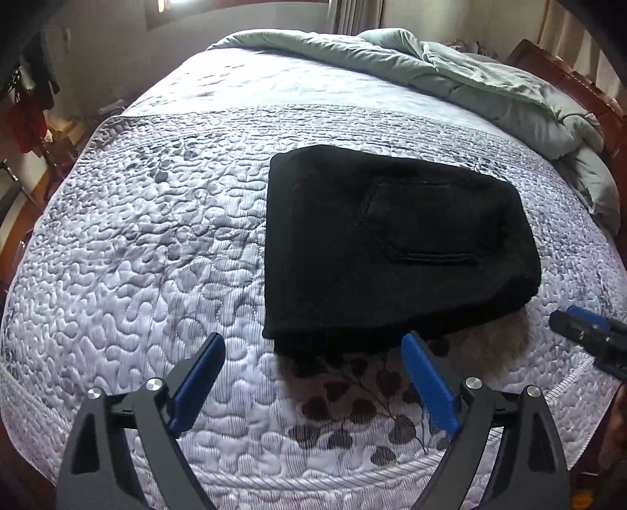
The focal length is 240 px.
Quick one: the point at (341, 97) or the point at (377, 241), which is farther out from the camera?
The point at (341, 97) sits farther back.
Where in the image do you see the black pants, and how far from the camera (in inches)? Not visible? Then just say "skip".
(388, 243), 7.6 in
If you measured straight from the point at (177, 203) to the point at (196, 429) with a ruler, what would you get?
It comes to 9.5 in.
